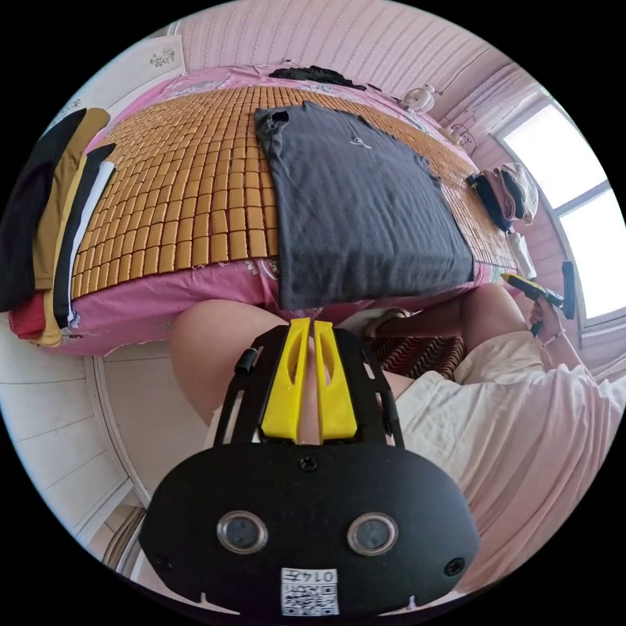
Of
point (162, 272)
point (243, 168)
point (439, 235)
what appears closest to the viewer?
point (162, 272)

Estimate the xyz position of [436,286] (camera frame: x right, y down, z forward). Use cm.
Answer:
(29.0, -7.8, 37.7)

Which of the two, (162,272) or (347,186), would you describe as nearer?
(162,272)

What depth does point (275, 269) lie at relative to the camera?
25.2cm

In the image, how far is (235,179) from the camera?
24.2cm

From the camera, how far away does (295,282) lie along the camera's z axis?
26.6 cm

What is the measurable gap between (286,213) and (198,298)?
7.24 inches

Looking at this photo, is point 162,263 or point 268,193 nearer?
point 162,263

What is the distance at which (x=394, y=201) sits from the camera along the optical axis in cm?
33.5

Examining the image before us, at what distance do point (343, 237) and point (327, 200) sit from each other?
7.9 cm

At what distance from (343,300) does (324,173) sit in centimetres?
25.6

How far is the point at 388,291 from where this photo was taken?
337mm

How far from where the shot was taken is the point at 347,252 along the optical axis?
0.28m

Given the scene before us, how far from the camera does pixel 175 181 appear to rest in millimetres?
216

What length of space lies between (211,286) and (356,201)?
0.960 feet

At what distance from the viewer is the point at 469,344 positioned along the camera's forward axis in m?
0.36

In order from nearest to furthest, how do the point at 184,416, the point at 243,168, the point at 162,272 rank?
1. the point at 162,272
2. the point at 243,168
3. the point at 184,416

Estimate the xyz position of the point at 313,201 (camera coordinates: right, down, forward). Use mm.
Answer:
(-3, -200, 272)

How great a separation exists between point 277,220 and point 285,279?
0.10 metres

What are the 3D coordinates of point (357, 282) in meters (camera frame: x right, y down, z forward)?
(0.073, -0.064, 0.303)

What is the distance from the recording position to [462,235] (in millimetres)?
404

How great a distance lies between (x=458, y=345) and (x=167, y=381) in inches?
41.69
